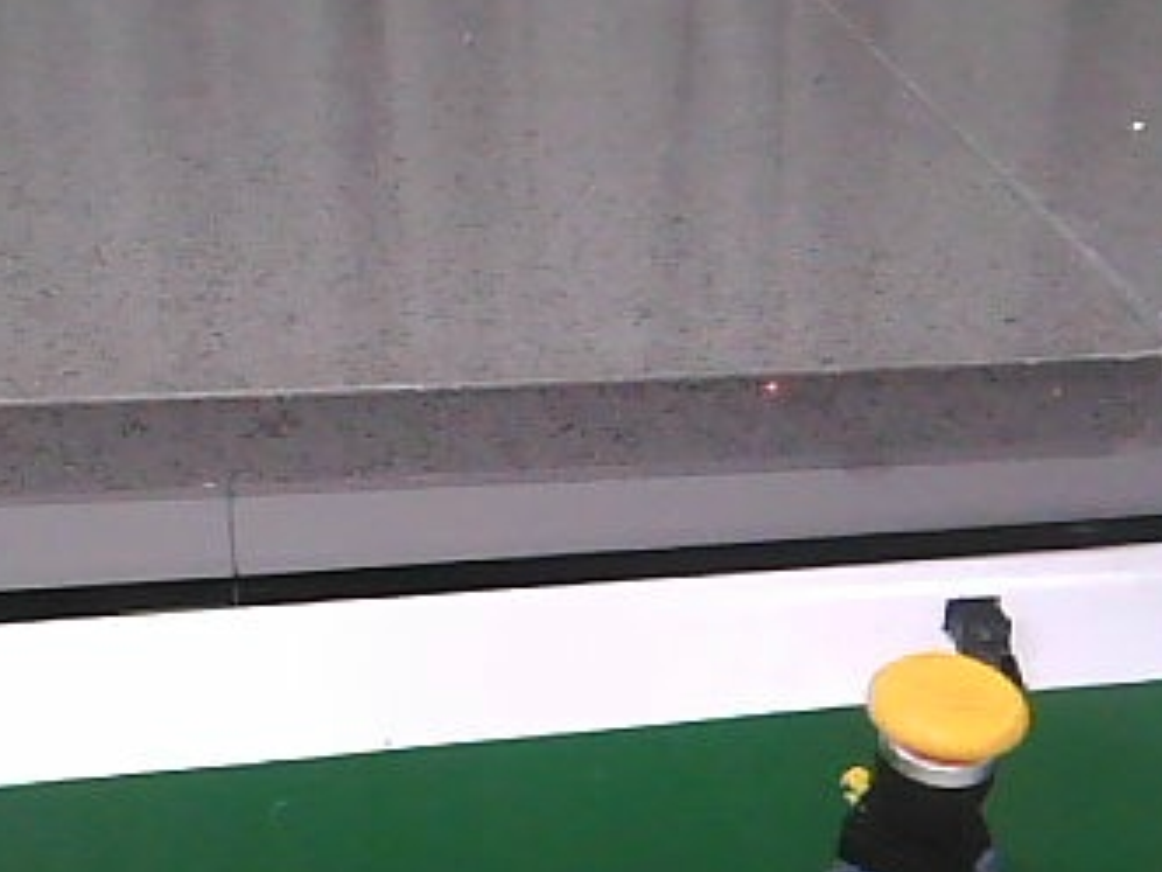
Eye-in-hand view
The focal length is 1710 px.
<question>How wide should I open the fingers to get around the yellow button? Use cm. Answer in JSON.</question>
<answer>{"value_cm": 3.6}</answer>
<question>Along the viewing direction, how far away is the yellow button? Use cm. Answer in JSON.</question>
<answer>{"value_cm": 40.4}</answer>
